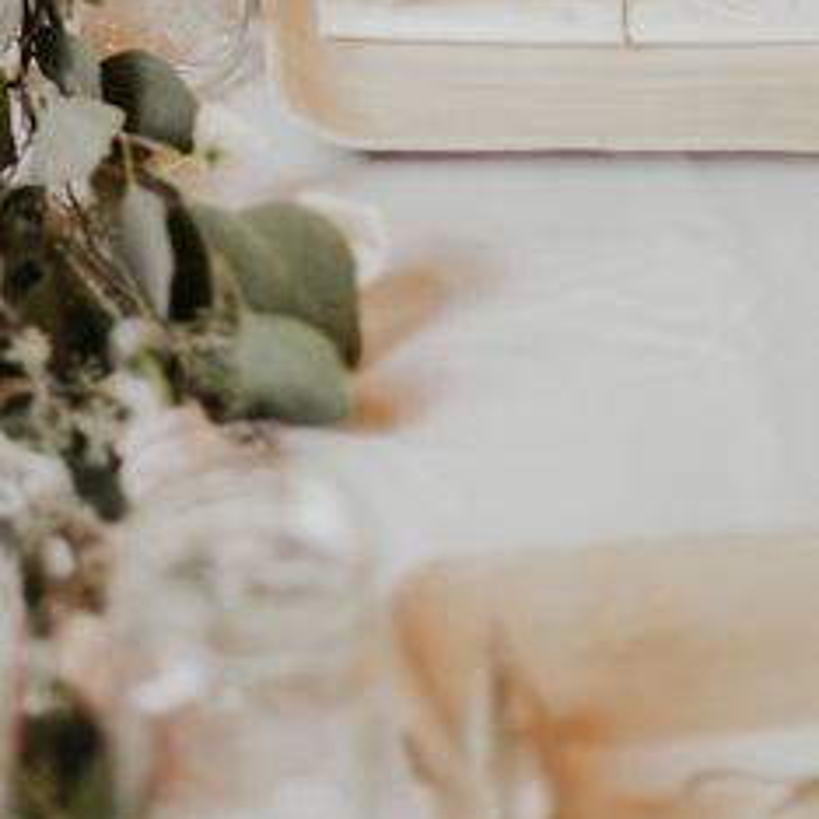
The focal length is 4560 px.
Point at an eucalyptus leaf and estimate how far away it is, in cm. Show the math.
Pixel: (288, 267)
Endpoints: (190, 204), (358, 323)
Apparent span = sqrt((358 - 190)^2 + (323 - 204)^2) = 206 px
Actual span ≈ 6.8 cm
Depth = focal length * actual span / apparent span = 4560 * 6.8 / 206 = 150.5 cm
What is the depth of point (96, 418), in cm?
148.1
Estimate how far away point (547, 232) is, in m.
1.606
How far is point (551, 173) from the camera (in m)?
1.634
